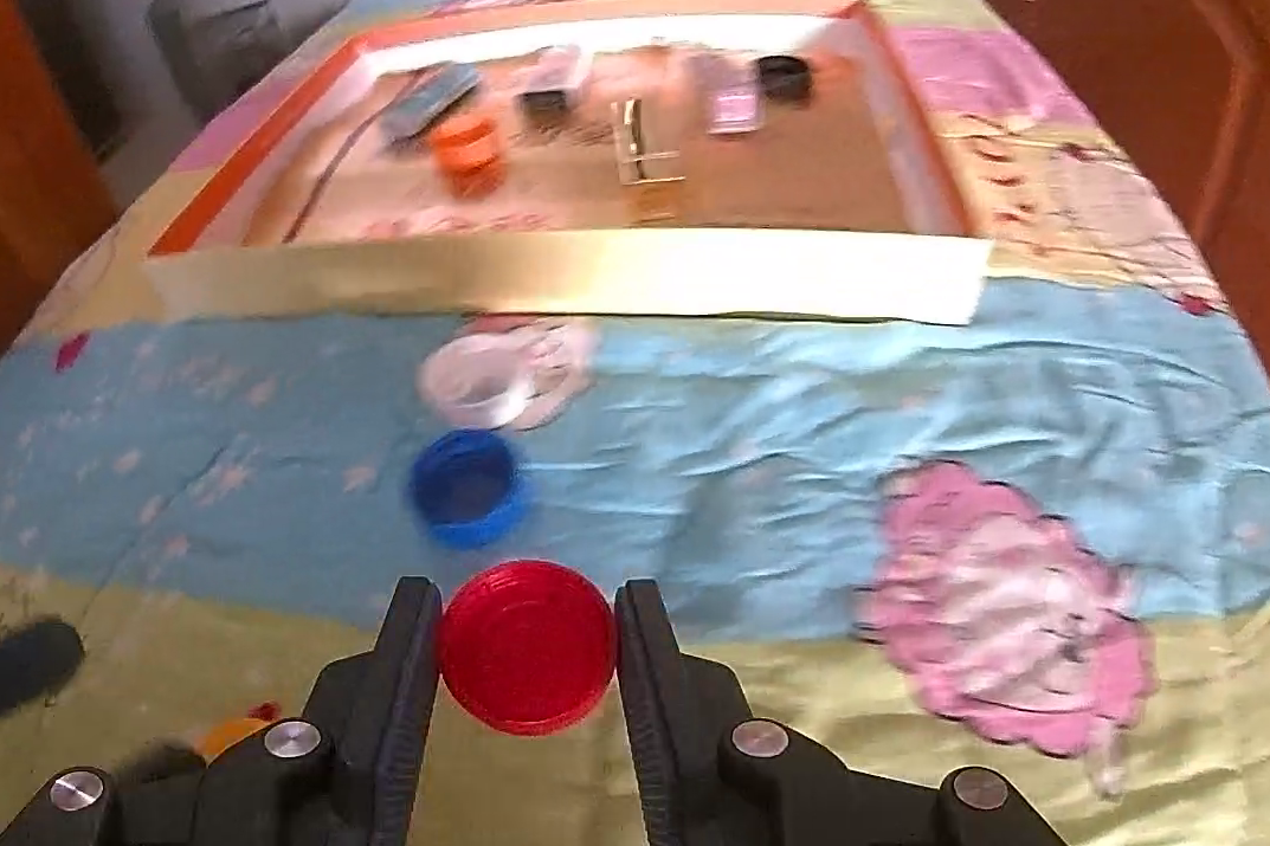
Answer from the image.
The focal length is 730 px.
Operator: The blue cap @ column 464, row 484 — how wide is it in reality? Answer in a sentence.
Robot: The span of the blue cap @ column 464, row 484 from edge to edge is 0.030 m.
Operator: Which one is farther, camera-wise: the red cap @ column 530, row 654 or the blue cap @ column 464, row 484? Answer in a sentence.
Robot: Of the red cap @ column 530, row 654 and the blue cap @ column 464, row 484, the more remote from the camera is the blue cap.
